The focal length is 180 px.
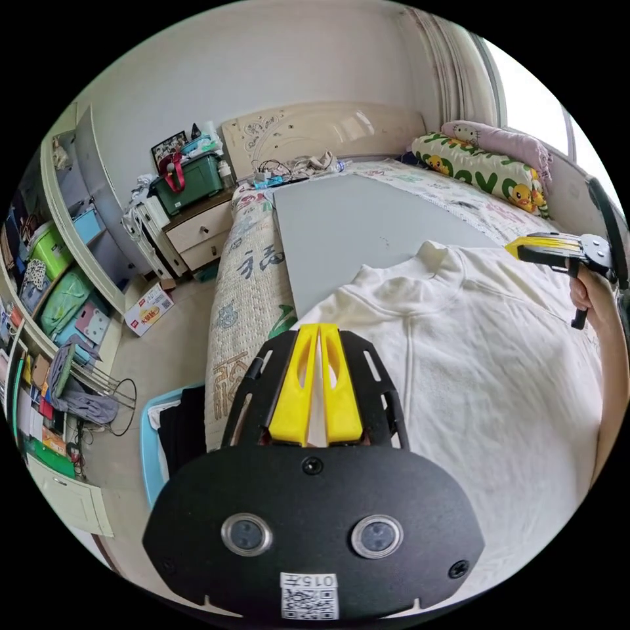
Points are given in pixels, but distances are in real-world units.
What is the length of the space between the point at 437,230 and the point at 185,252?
203.2 cm

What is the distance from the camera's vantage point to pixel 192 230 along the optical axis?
1.358 metres

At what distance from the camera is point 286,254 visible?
471 millimetres

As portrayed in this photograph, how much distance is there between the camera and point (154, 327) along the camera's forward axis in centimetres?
148.1

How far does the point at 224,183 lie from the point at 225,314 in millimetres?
2008

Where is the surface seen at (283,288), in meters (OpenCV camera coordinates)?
(-0.078, -0.077, 0.419)

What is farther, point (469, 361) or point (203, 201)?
point (203, 201)

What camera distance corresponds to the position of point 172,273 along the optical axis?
66.41 inches

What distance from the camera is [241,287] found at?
18.35 inches

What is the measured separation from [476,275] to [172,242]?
215.0 centimetres

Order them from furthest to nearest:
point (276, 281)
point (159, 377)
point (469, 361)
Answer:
point (159, 377) > point (276, 281) > point (469, 361)

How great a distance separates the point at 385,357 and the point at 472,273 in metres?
0.298

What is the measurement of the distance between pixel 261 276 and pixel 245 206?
35.16 inches

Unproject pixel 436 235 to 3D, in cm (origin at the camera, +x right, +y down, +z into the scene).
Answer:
(34.6, -25.0, 43.2)

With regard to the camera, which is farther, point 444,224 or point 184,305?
point 184,305

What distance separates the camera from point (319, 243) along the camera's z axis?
1.567ft

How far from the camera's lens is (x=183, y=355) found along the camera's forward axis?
121.1cm

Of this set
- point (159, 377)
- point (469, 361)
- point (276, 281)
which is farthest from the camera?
point (159, 377)

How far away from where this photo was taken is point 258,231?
673mm

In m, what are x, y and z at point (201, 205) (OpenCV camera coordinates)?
(-1.138, -1.138, 1.380)

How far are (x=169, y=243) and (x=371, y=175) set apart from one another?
6.490 feet

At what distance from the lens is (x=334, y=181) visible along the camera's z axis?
1.030 meters

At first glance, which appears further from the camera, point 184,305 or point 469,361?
point 184,305
